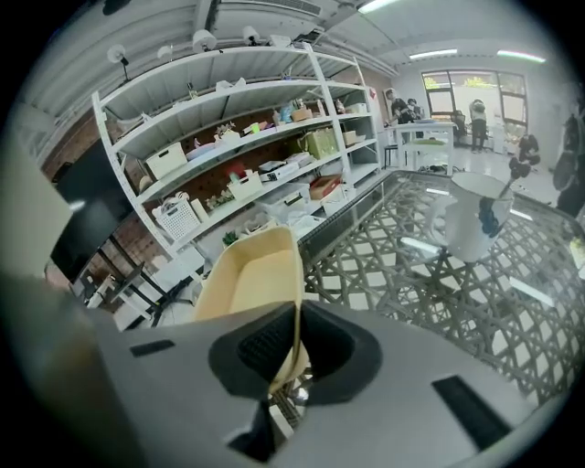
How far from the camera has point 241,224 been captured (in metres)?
1.635

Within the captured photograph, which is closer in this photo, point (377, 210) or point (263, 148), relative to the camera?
point (377, 210)

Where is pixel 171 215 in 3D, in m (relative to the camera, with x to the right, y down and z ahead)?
(-0.842, -0.114, 0.723)

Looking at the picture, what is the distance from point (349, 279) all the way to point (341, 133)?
5.907 ft

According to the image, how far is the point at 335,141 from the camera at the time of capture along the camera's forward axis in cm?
143.5

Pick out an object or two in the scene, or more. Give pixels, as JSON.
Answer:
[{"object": "container", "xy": [252, 280]}]

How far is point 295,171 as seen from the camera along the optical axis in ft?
3.944

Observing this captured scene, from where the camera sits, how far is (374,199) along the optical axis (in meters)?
0.310

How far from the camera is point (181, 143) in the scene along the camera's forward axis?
1.030 meters

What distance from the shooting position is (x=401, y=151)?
43.02 inches

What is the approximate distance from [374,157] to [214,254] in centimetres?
292.6

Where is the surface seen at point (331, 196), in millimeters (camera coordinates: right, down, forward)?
(397, -431, 1578)

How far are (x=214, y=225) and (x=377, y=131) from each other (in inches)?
115.23

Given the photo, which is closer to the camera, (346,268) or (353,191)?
(346,268)

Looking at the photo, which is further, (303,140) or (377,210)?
(303,140)

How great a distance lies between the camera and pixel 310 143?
4.293ft

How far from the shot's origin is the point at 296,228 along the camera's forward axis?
1.258 m

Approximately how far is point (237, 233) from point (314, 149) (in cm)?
120.1
